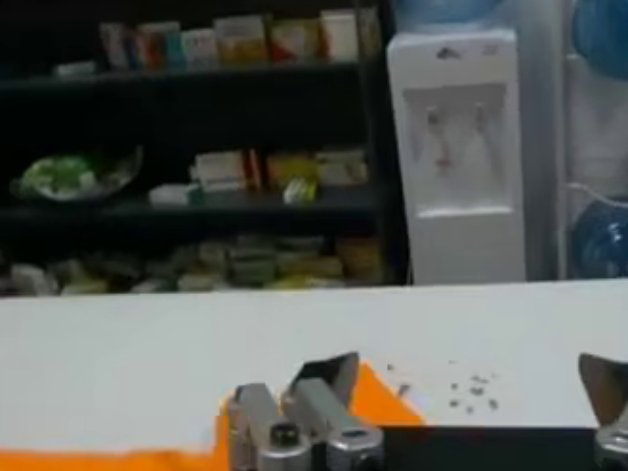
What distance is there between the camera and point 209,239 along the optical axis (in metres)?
2.17

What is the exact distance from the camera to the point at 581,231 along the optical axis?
1.62 metres

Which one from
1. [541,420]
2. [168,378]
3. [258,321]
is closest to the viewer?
[541,420]

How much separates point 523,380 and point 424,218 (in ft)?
3.80

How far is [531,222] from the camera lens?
1896mm

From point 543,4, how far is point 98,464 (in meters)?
1.59

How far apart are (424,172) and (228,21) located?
0.72 meters

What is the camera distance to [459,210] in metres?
1.56

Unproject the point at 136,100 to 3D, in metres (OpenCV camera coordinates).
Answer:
(-0.536, -0.422, 2.088)

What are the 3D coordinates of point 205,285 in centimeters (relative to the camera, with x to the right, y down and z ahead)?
(-32.6, 15.4, 207.3)

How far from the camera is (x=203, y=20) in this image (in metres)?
1.95

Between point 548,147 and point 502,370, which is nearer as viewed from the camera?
point 502,370

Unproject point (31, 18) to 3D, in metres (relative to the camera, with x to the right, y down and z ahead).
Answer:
(-0.841, -0.664, 2.098)

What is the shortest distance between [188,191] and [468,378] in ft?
5.16

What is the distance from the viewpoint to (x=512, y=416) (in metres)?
0.41

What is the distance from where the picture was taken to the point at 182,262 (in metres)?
2.17

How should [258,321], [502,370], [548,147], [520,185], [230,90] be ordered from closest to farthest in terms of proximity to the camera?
[502,370]
[258,321]
[520,185]
[548,147]
[230,90]

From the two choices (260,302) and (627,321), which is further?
(260,302)

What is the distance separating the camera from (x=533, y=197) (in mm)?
1863

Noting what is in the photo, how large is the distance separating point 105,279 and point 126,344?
1.71 metres

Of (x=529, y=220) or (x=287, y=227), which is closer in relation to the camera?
(x=529, y=220)

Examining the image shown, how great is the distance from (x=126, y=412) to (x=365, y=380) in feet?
0.59

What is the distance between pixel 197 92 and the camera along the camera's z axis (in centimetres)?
201.8
